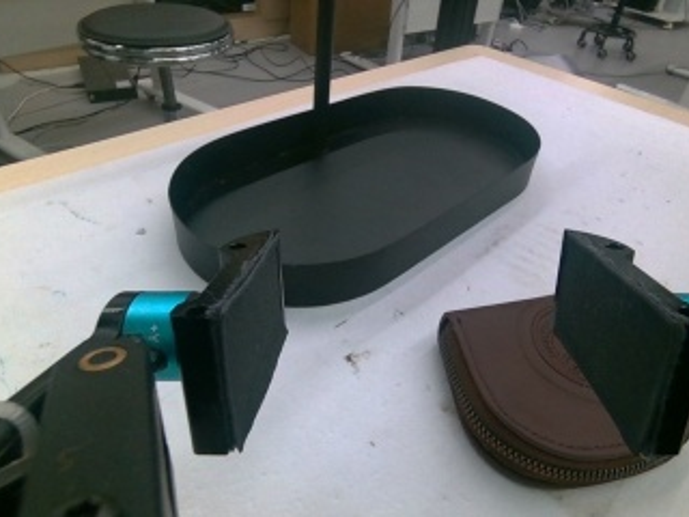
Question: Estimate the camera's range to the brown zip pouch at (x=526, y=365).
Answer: Roughly 19.2 centimetres

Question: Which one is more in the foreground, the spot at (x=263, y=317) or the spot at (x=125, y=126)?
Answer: The spot at (x=263, y=317)

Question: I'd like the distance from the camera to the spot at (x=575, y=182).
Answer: Roughly 36.9 centimetres

